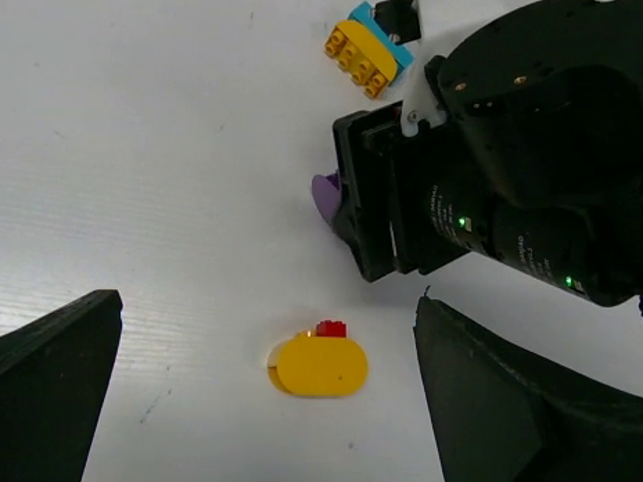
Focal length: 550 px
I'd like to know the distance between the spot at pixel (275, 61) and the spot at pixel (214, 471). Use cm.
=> about 31.3 centimeters
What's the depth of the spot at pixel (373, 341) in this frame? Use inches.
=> about 16.1 inches
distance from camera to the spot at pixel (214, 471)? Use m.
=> about 0.354 meters
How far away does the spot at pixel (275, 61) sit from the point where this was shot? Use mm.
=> about 442 millimeters
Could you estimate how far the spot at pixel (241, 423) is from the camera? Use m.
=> about 0.367 meters
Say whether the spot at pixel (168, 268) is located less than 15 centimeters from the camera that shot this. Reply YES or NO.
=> NO
